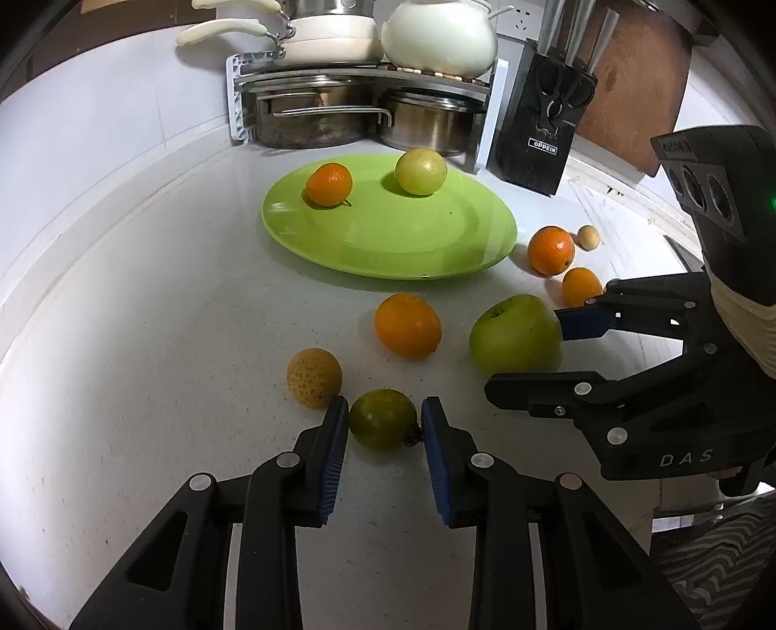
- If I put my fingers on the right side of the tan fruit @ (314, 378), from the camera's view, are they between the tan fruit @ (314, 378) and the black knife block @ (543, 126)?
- yes
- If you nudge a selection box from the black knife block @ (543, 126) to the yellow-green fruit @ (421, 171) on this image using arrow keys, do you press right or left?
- left
